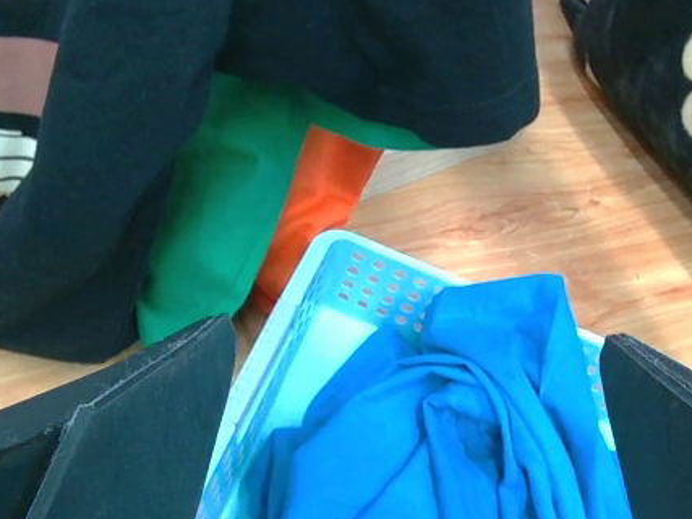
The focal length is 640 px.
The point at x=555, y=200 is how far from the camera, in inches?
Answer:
roughly 23.2 in
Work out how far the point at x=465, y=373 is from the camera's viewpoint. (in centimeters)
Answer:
roughly 35.7 cm
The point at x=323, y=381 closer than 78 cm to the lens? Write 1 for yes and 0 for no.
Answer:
1
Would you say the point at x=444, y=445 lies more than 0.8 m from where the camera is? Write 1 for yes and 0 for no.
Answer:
0
